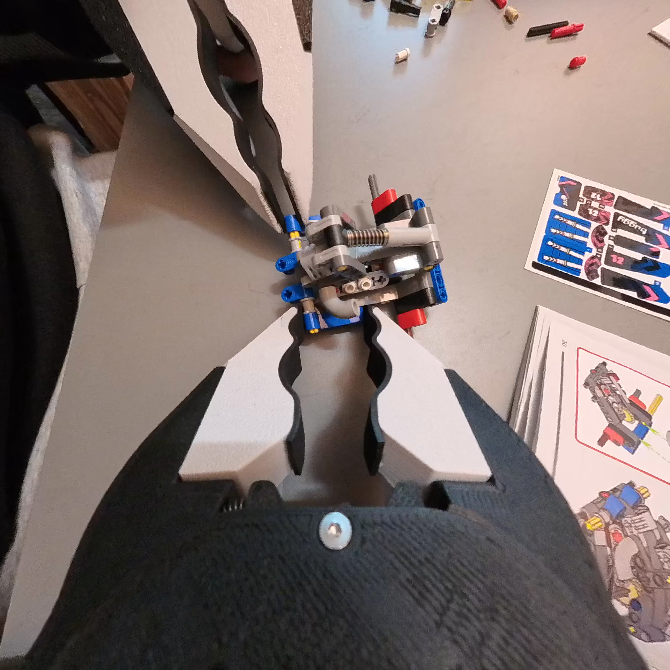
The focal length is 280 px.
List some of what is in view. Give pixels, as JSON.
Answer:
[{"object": "model", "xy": [366, 261]}]

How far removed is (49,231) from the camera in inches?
7.77

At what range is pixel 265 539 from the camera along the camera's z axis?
49 millimetres

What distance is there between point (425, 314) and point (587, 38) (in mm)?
266

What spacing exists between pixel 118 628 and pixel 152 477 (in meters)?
0.026

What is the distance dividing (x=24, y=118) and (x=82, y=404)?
0.332 metres

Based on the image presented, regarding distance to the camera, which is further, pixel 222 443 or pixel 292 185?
pixel 292 185

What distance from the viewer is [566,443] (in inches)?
4.74

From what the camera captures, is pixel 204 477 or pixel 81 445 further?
pixel 81 445

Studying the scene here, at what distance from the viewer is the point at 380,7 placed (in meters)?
0.225

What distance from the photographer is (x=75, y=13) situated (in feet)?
0.720

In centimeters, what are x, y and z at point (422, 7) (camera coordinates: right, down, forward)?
(7.0, -26.2, 22.5)

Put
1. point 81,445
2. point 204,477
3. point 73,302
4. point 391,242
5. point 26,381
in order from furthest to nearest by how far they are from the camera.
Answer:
point 73,302, point 26,381, point 81,445, point 391,242, point 204,477

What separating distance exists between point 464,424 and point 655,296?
0.576 feet

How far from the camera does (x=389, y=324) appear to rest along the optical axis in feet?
0.381

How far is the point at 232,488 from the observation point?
0.062 m

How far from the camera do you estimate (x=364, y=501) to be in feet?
0.428

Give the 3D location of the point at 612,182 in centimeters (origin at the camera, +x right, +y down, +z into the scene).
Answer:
(17.8, -9.7, 18.0)
